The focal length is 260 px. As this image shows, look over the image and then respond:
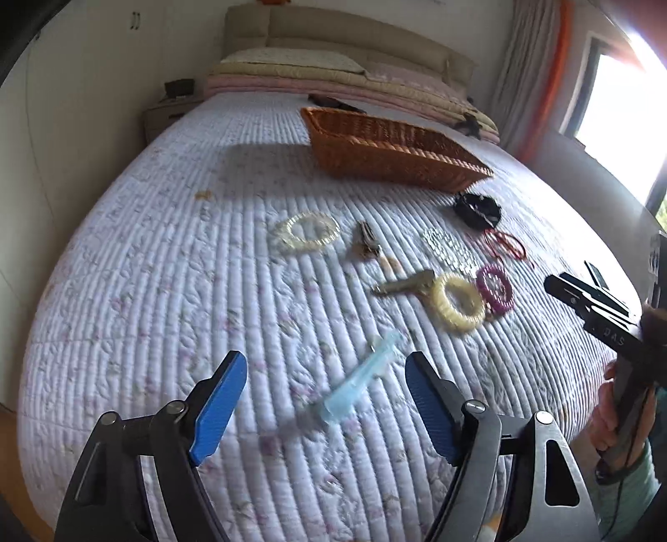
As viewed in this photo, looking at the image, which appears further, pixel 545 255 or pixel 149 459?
pixel 545 255

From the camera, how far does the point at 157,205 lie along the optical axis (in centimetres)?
22.3

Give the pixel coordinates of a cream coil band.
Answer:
[457, 302]

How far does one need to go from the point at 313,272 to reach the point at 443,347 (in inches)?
4.43

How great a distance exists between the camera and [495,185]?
478mm

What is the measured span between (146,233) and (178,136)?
1.063 feet

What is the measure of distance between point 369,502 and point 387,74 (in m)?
1.511

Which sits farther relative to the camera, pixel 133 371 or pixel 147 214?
pixel 147 214

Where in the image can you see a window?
[617, 113]

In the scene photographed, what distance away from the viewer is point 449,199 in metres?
0.340

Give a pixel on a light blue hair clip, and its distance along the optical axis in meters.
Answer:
(359, 384), 0.142 meters

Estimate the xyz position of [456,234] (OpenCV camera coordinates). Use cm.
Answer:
(15.3, -6.1, 27.7)

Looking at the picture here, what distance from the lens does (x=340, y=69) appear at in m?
0.909

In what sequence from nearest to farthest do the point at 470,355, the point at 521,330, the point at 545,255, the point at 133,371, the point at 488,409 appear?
the point at 488,409 → the point at 133,371 → the point at 470,355 → the point at 521,330 → the point at 545,255

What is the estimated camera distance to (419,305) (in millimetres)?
191

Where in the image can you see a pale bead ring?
(307, 232)

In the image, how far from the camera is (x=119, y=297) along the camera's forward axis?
5.78 inches

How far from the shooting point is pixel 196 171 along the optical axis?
0.908ft

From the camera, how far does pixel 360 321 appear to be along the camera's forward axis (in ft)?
0.571

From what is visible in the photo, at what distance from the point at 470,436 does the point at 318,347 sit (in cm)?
10.8

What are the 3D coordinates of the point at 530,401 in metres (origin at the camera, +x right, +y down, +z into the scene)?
(0.165, 0.094, 0.146)

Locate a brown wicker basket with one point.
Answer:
(392, 146)
